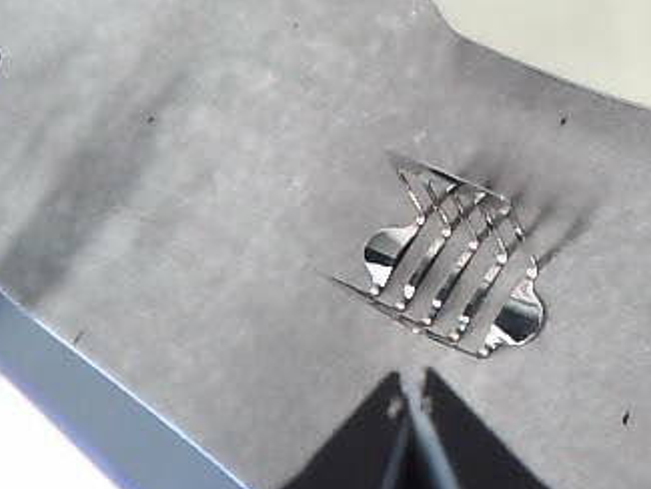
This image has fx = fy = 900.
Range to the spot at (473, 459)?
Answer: 9.9 cm.
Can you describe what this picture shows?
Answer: A shiny silver wire rack with curved bars sits on a mottled grey surface in front of dark gripper fingers, with part of a cream-coloured item at the top right.
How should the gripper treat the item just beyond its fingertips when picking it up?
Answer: Gently, without bending its thin bars
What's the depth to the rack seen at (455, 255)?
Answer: 47.4 cm.
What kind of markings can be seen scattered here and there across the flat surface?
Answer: There are a few small dark specks on it.
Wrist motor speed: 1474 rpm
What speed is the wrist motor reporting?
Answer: The wrist motor is reporting 1474 rpm.
